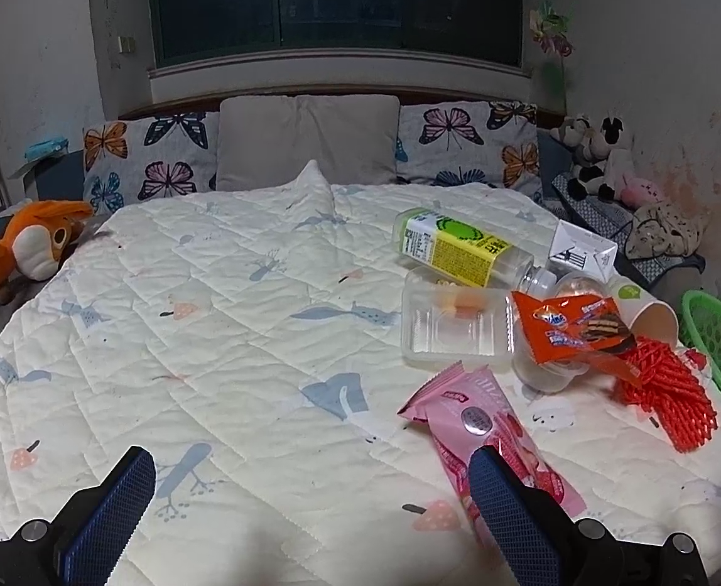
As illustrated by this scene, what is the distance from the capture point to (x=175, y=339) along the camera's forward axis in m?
0.31

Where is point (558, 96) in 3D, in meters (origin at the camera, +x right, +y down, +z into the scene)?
(0.997, -0.984, 1.550)

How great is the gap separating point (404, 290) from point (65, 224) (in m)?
0.47

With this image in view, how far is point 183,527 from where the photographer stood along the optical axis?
0.17 metres

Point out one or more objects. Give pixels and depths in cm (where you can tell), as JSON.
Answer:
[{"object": "clear plastic tray", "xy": [458, 323]}, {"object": "tipped bottle", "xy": [460, 250], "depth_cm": 33.8}, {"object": "quilted bed", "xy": [245, 353], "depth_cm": 29.6}, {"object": "orange plush toy", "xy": [0, 265], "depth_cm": 33.8}]

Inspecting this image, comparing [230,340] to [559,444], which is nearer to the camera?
[559,444]

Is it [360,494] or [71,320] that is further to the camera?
[71,320]

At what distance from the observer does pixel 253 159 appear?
44.81 inches

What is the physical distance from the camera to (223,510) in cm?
18.1

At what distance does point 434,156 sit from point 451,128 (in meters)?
0.12

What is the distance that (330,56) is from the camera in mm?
1696

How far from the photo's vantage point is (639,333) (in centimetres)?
26.4

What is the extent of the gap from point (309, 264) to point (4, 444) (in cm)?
34.0

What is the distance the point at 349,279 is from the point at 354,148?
34.96 inches

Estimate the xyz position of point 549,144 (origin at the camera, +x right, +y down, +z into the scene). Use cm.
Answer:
(75.6, -59.9, 132.0)

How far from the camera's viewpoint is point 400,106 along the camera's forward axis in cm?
117.1

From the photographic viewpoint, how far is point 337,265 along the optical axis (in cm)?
40.8

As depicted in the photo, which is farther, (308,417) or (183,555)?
(308,417)
